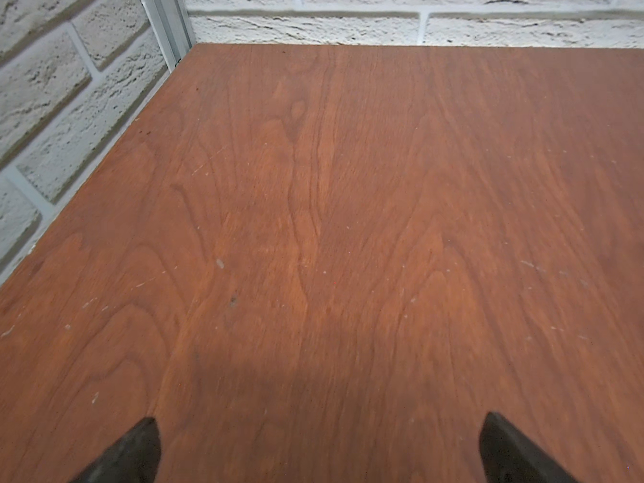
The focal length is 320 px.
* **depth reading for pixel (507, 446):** 8.0 centimetres.
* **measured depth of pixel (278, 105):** 30.3 centimetres.
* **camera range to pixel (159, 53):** 36.6 centimetres.
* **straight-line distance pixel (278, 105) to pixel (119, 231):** 17.0 centimetres.
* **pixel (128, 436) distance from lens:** 8.4 centimetres.
